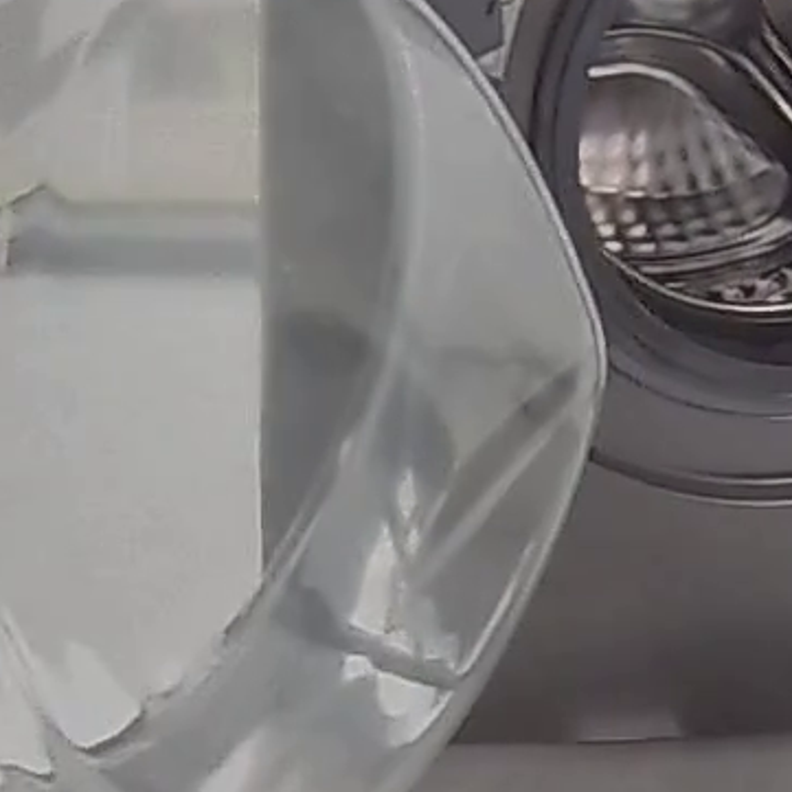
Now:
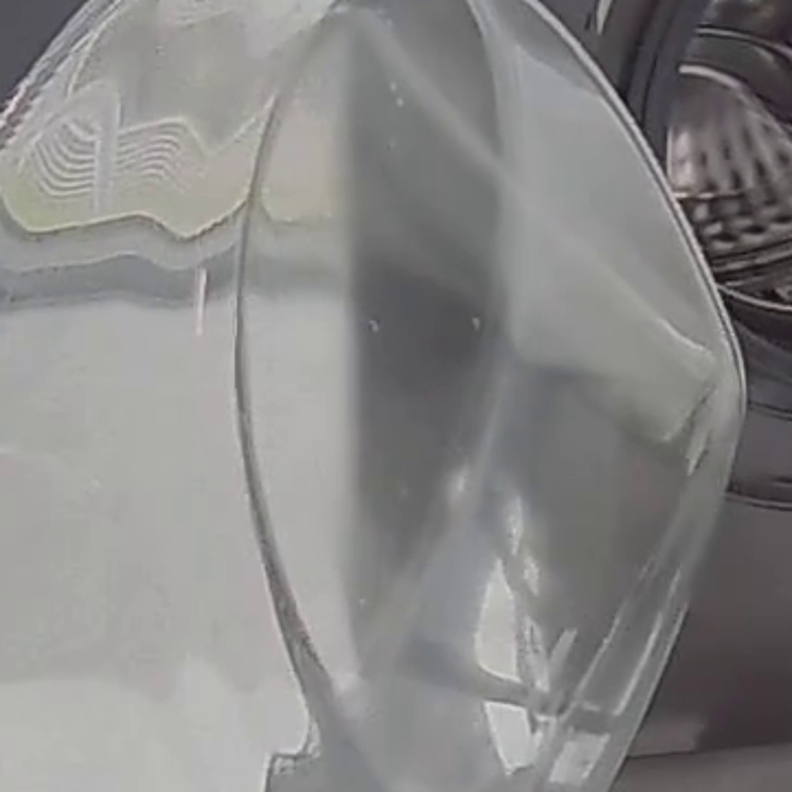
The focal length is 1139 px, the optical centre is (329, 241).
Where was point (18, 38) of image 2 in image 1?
out of view
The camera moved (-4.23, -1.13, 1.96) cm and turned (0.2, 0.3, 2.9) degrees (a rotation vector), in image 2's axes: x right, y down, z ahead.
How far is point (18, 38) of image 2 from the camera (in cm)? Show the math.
Same point in image 1: out of view, so can't triangulate
Estimated depth ≈ 19.7 cm
